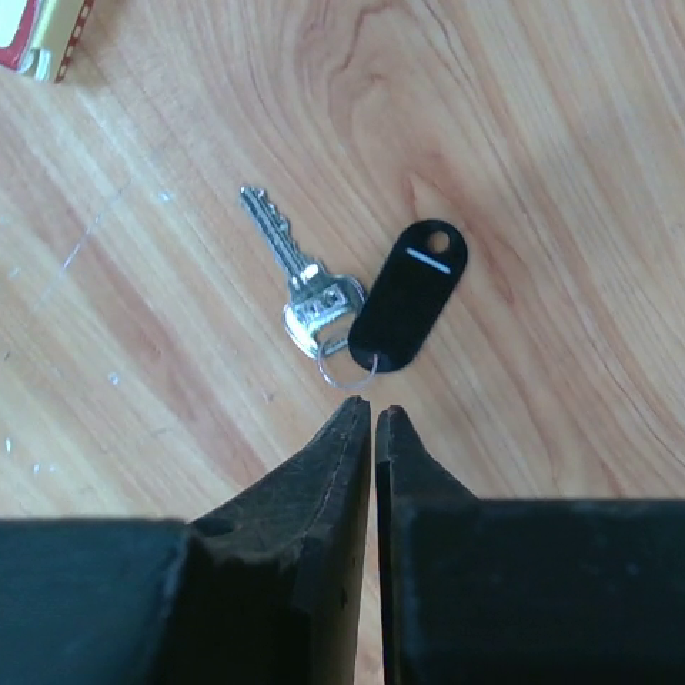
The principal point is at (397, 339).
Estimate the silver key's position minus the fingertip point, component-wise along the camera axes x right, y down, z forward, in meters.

(-0.015, -0.030, 0.029)

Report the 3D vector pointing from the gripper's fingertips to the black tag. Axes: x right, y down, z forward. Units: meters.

(0.014, -0.041, 0.027)

